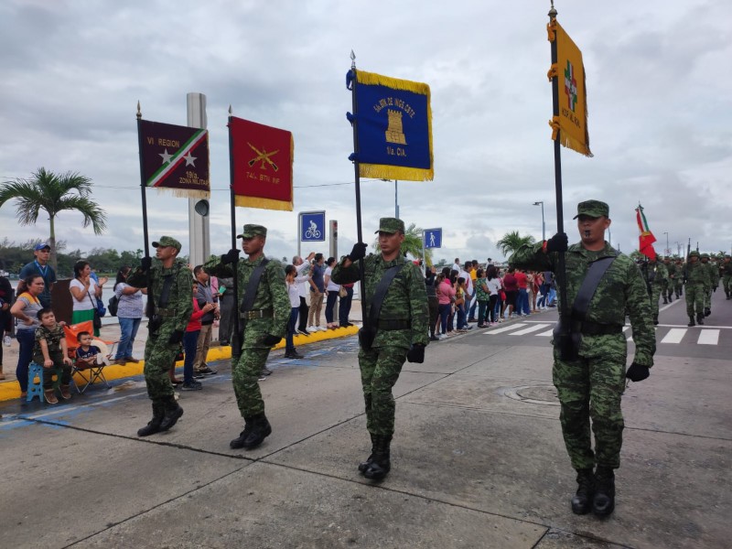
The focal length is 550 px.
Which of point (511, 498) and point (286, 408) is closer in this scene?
point (511, 498)

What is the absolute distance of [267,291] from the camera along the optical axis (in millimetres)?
5152

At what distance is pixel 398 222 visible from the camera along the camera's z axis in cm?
453

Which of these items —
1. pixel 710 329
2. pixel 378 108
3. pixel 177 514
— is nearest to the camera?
pixel 177 514

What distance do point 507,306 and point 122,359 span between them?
49.9ft

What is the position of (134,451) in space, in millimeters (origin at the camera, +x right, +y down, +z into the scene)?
(-2029, 1549, 4844)

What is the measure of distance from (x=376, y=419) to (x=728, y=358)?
8119 mm

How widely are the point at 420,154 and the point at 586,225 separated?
275 cm

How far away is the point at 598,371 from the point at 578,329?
30cm

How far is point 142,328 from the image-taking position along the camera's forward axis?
13969mm

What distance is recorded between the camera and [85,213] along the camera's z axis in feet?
42.5

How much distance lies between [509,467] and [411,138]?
352 cm

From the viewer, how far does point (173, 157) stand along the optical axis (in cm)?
748

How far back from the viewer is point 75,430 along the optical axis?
5.58m

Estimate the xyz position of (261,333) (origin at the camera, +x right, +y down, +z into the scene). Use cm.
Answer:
(-94, 53, 497)

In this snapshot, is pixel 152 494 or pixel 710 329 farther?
pixel 710 329

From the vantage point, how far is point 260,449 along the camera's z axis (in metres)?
4.80

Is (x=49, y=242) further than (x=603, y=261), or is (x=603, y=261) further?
(x=49, y=242)

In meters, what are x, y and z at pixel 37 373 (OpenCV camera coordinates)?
(-4.06, 1.23, 6.84)

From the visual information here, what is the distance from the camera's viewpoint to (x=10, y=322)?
27.7 ft

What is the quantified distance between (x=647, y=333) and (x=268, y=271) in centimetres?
322

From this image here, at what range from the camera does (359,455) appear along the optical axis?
15.1 feet

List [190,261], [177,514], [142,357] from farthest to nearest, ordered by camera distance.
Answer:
[190,261]
[142,357]
[177,514]
